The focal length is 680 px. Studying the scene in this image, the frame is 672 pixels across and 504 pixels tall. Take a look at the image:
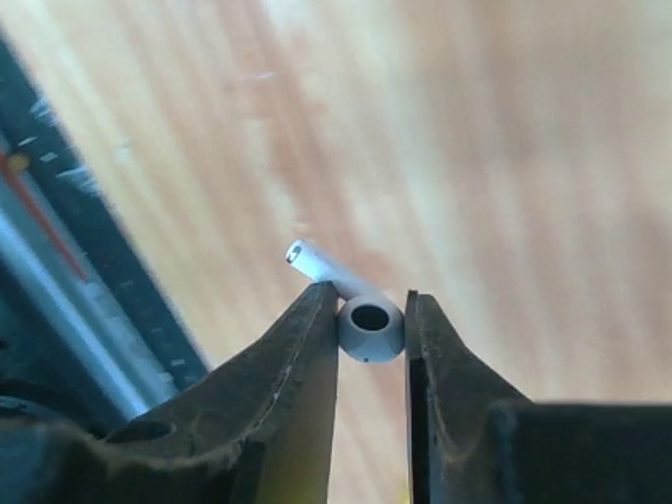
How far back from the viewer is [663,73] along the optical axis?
0.169 m

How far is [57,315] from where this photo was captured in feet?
0.845

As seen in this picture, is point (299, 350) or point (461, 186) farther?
point (461, 186)

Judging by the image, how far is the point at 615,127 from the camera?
18.0 centimetres

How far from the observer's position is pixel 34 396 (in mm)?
268

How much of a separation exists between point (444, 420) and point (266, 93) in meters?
0.131

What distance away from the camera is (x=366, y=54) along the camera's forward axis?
176mm

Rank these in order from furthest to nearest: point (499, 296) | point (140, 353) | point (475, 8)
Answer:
point (140, 353)
point (499, 296)
point (475, 8)

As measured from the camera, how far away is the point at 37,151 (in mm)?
235

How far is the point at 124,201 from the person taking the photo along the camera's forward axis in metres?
0.218

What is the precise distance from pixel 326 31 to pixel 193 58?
0.122ft

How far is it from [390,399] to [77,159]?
0.143 meters

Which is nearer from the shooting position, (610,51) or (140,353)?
(610,51)

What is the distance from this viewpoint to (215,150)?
0.661 ft

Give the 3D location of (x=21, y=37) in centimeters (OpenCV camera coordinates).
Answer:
(-8.3, -5.7, 18.5)

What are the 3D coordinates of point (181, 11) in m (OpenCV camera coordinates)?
(-0.039, -0.061, 0.175)

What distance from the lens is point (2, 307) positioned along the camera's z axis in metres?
0.247

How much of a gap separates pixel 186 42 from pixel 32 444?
0.160 metres

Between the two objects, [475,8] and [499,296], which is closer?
[475,8]

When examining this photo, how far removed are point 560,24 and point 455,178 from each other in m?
0.053

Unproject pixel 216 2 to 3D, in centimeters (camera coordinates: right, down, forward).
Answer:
(-3.0, -6.3, 17.2)

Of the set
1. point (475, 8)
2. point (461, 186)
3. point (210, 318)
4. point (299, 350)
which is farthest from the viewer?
point (210, 318)

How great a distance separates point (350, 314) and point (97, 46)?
106 millimetres
